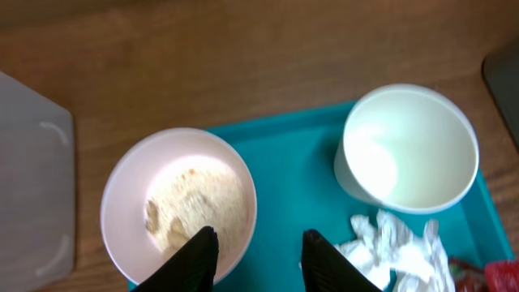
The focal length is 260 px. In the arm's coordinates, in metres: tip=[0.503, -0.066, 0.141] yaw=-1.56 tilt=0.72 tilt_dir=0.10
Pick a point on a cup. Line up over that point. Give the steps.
Cup: at (406, 163)
Going straight down, the gripper lands at: (270, 226)
Error right in the image ~ 0.111 m
Error up in the image ~ 0.051 m
Image right, in the arm's axes = (cos(yaw), sin(yaw)) = (cos(-1.56), sin(-1.56)) = (0.011, -1.000)
Image up, in the arm's axes = (-sin(yaw), cos(yaw)) = (1.000, 0.011)
Move = error right * image right + error up * image up = 0.111 * (0.011, -1.000) + 0.051 * (1.000, 0.011) = (0.052, -0.110) m
New position = tip + move = (0.503, -0.066) + (0.052, -0.110) = (0.555, -0.176) m
Length of the move = sqrt(0.052**2 + (-0.110)**2) = 0.122 m
Already lined up (within 0.02 m)? 0.122 >= 0.02, so no
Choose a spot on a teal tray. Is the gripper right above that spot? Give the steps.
Teal tray: at (285, 143)
Going straight down, the gripper lands at: (270, 226)
Error right in the image ~ 0.014 m
Error up in the image ~ 0.075 m
Image right, in the arm's axes = (cos(yaw), sin(yaw)) = (cos(-1.56), sin(-1.56)) = (0.011, -1.000)
Image up, in the arm's axes = (-sin(yaw), cos(yaw)) = (1.000, 0.011)
Move = error right * image right + error up * image up = 0.014 * (0.011, -1.000) + 0.075 * (1.000, 0.011) = (0.075, -0.013) m
New position = tip + move = (0.503, -0.066) + (0.075, -0.013) = (0.578, -0.079) m
Length of the move = sqrt(0.075**2 + (-0.013)**2) = 0.076 m
Lined up (within 0.02 m)? 0.076 >= 0.02, so no
